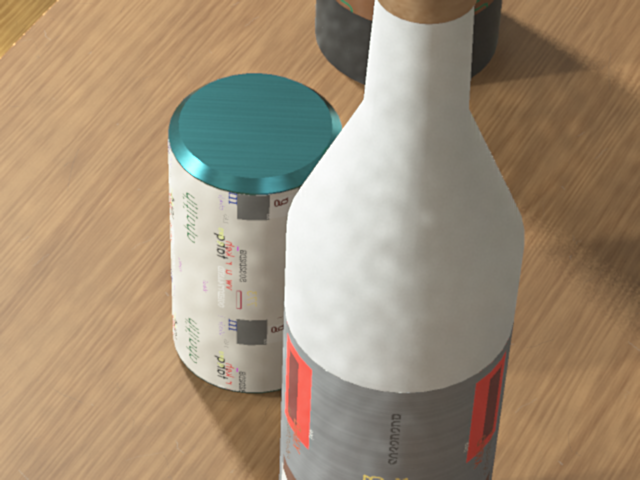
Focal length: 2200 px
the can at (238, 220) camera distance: 82 centimetres
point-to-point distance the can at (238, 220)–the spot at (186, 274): 5 centimetres
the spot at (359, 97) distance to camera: 102 centimetres
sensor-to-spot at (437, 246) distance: 67 centimetres
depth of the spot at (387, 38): 63 centimetres
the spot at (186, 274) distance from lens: 86 centimetres
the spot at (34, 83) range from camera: 102 centimetres
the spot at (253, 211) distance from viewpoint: 81 centimetres
